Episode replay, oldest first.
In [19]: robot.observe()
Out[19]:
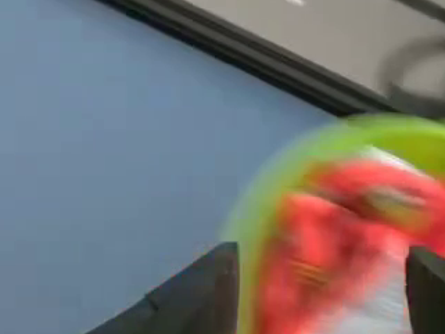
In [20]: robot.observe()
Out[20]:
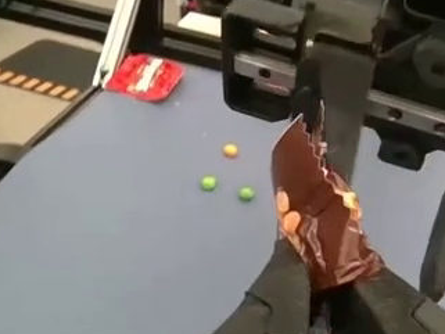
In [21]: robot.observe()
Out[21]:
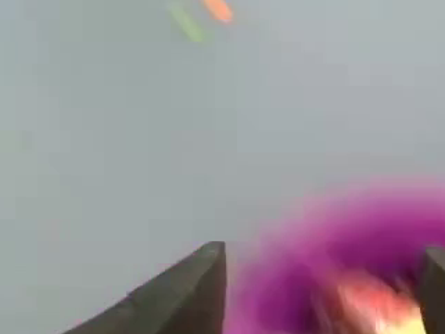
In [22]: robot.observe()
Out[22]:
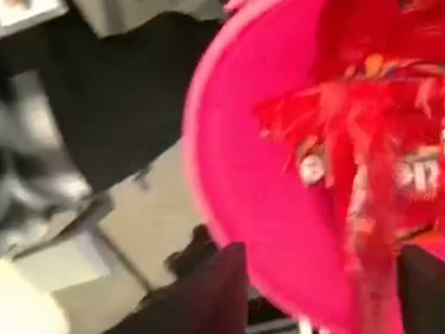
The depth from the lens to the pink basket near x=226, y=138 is 6.6 inches.
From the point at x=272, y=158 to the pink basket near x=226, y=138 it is 1.0 inches.
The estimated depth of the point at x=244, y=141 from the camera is 6.9 inches.
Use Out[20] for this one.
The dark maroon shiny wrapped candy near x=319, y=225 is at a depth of 3.7 inches.
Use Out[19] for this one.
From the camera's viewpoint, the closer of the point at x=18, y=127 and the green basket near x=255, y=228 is the green basket near x=255, y=228.
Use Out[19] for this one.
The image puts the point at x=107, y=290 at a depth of 10.2 inches.
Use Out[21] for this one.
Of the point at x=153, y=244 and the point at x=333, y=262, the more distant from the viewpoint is the point at x=153, y=244.
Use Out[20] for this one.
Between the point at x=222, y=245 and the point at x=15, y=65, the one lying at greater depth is the point at x=15, y=65.
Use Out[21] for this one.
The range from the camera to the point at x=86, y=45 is 15.0 inches.
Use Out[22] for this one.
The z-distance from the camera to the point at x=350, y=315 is 6.8 inches.
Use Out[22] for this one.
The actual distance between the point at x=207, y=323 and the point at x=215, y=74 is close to 3.7 inches.
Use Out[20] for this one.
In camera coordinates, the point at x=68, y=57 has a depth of 95.1 inches.
